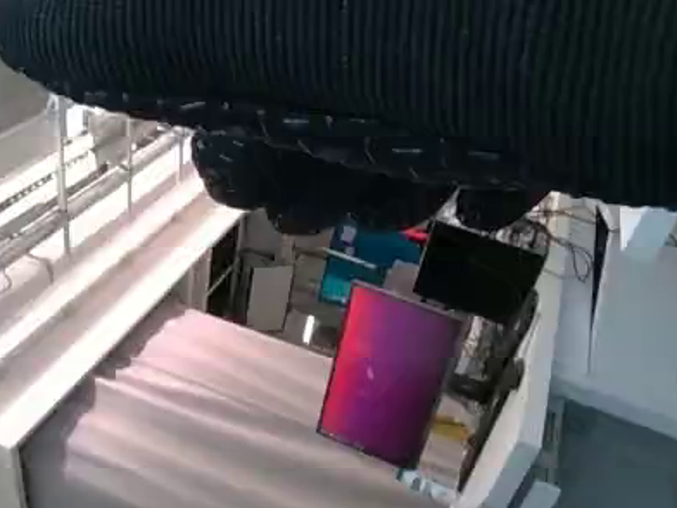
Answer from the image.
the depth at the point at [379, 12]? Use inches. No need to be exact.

3 in

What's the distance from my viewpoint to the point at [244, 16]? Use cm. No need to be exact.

7 cm

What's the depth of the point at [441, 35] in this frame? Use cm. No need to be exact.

7 cm

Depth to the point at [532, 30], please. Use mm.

67 mm

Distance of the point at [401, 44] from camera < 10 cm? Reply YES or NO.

YES

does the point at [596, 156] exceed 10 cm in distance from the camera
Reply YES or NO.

NO

